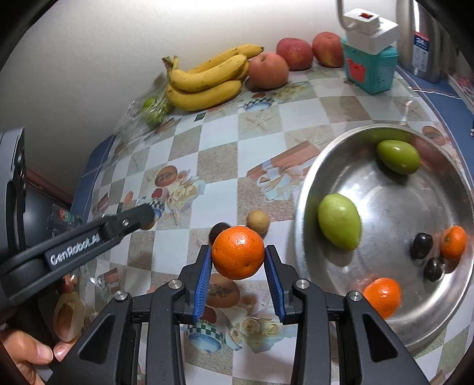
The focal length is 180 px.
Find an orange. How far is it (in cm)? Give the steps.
Position in the image: (238, 257)
Opposite edges: (238, 225), (238, 280)
Size in pixels = 280 - 225 = 55 px
True size ≈ 3.8 cm
Distance from the camera = focal length × true size / size in pixels = 180 × 3.8 / 55 = 12.4 cm
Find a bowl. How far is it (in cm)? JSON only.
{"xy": [308, 189], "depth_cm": 15.4}
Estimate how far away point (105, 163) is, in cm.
44.3
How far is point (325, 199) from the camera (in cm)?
14.7
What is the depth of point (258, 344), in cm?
14.4
